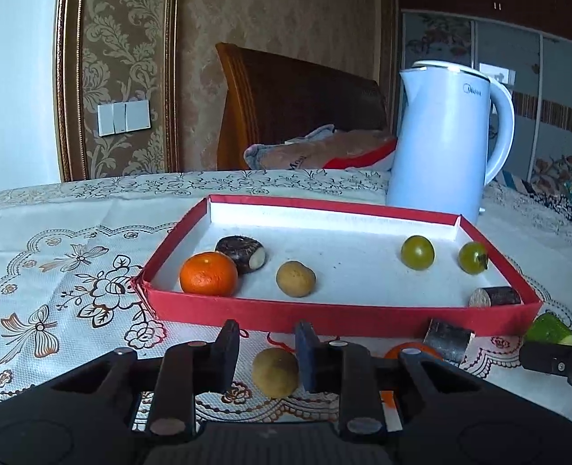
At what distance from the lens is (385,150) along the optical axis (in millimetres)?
1629

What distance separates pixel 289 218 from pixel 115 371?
0.319 meters

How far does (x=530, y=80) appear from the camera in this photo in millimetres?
2498

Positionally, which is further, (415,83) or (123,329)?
(415,83)

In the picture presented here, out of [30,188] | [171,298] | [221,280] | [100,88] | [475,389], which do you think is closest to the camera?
[475,389]

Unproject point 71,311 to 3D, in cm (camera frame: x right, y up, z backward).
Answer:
(-17.0, -6.1, -22.2)

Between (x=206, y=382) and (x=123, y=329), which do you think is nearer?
(x=206, y=382)

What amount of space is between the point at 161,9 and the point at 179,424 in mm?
1121

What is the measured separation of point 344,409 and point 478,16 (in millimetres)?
3943

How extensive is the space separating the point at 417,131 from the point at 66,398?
46.7cm

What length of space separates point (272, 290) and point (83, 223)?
278mm

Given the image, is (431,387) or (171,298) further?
(171,298)

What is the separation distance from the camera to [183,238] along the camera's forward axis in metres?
0.313

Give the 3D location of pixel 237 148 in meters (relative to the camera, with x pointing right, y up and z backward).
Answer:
(-0.177, 0.313, -1.215)

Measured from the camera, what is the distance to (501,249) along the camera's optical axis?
0.386m

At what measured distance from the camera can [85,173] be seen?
79.1cm

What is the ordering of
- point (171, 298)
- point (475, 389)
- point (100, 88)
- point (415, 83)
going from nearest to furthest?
point (475, 389), point (171, 298), point (415, 83), point (100, 88)

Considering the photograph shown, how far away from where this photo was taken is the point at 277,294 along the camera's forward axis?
10.61 inches

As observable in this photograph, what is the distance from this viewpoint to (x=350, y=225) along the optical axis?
388 millimetres

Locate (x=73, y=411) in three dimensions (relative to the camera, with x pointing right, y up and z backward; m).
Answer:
(-0.045, -0.038, -0.053)

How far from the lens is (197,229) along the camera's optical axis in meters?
0.347

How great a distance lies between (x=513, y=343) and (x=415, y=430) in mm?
238

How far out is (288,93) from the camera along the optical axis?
141.3cm
